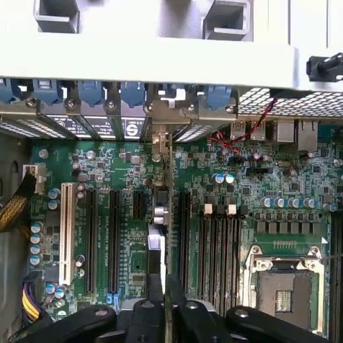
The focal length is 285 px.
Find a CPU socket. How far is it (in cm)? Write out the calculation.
Pixel: (282, 292)
Endpoints: (242, 289), (325, 290)
Size in pixels = √((325 - 242)² + (290 - 289)²) = 83 px
True size ≈ 7.9 cm
Distance from the camera = focal length · true size / size in pixels = 285 · 7.9 / 83 = 27.1 cm
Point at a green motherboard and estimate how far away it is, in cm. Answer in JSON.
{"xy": [128, 159], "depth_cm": 25.4}
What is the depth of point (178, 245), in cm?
25.4
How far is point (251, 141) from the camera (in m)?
0.256
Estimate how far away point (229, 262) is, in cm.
25.5
